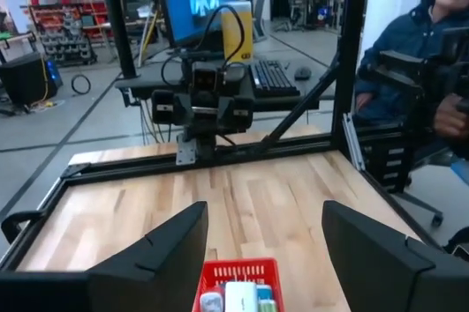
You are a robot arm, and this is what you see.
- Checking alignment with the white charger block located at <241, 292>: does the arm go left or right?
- Easy: left.
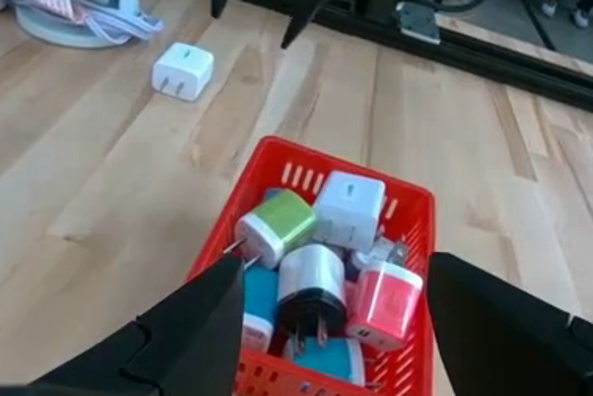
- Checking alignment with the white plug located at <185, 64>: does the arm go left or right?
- Easy: left.
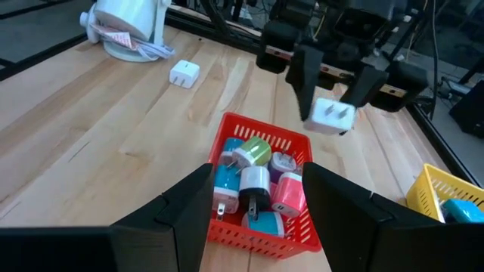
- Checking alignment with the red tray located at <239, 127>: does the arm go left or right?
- Easy: left.
